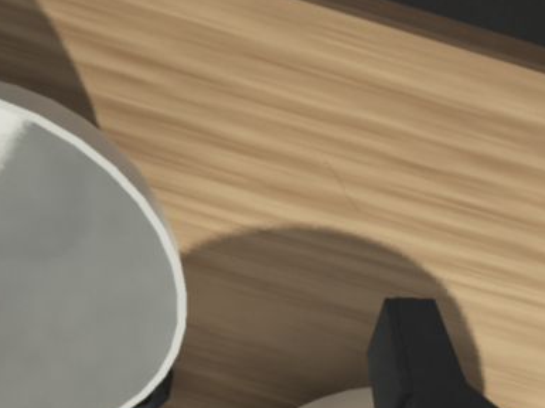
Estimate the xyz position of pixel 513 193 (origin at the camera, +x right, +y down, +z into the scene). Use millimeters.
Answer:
(97, -5, 288)

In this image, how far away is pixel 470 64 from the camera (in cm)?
25.6

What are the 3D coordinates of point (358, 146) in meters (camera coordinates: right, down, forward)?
(0.034, -0.023, 0.277)

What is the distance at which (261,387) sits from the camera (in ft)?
1.174

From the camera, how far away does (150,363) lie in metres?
0.273

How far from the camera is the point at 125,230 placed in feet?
0.949

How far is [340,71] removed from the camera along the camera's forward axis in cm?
25.8

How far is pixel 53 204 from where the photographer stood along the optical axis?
0.291 metres

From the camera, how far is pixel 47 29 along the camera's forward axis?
0.250m

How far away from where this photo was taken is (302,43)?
0.252m

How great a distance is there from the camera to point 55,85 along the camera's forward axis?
26.3 cm
